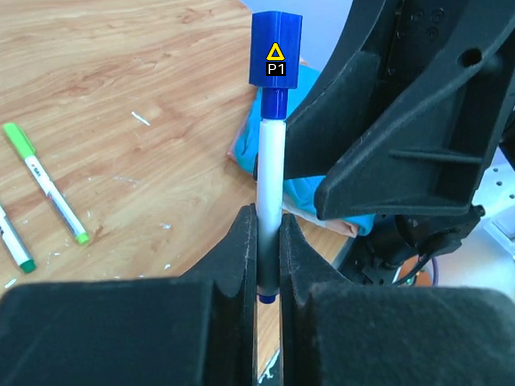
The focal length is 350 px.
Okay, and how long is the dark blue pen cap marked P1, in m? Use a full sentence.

At its longest, the dark blue pen cap marked P1 measures roughly 0.023 m.

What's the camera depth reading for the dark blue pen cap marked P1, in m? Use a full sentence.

The camera sees the dark blue pen cap marked P1 at a depth of 0.107 m.

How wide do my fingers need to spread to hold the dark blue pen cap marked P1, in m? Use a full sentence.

The dark blue pen cap marked P1 has a width of 0.016 m.

